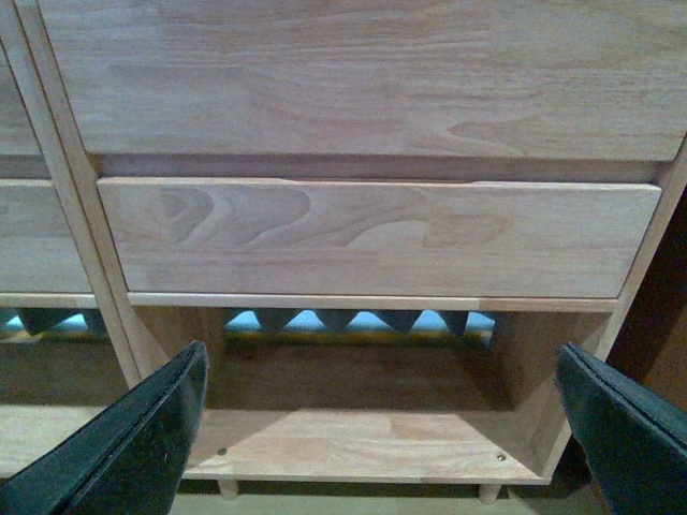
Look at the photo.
Sanity check: how long is the plain drawer fronts really?
a: 1.906 metres b: 1.026 metres c: 0.553 metres d: 0.298 metres
=> c
In this picture, how far from the camera is the plain drawer fronts?
a: 0.443 metres b: 0.220 metres
=> a
